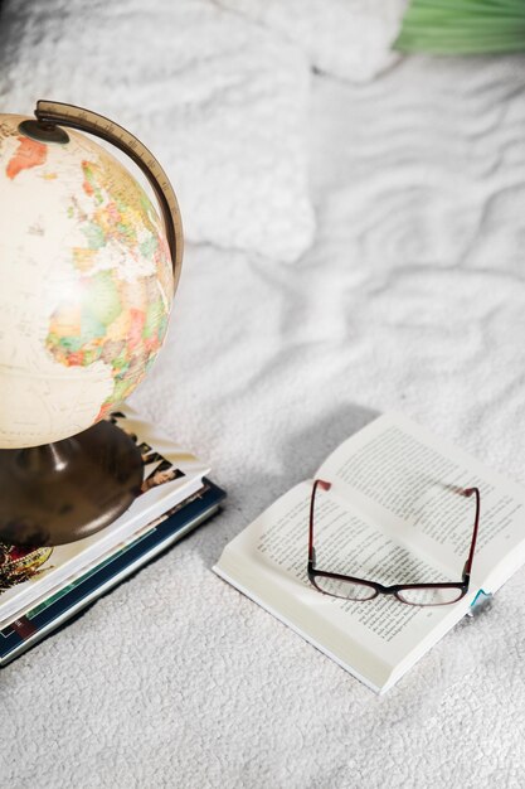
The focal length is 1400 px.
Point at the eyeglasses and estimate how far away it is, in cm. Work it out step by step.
Position in the image: (378, 589)
Endpoints: (309, 567), (470, 577)
Size in the image = √((470 − 309)² + (577 − 567)²) = 161 px
Real size ≈ 13.3 cm
Distance from the camera = focal length × real size / size in the image = 1400 × 13.3 / 161 = 115.7 cm
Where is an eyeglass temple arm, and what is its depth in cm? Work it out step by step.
Position in the image: (475, 533)
Endpoints: (467, 581), (476, 488)
Size in the image = √((476 − 467)² + (581 − 488)²) = 93 px
Real size ≈ 8.2 cm
Distance from the camera = focal length × real size / size in the image = 1400 × 8.2 / 93 = 123.4 cm
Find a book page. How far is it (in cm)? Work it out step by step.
Position in the image: (345, 553)
Endpoints: (249, 526), (426, 637)
Size in the image = √((426 − 249)² + (637 − 526)²) = 209 px
Real size ≈ 17.4 cm
Distance from the camera = focal length × real size / size in the image = 1400 × 17.4 / 209 = 116.6 cm
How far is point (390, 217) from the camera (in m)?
1.61
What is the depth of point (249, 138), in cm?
153.0
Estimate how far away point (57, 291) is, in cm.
103.2
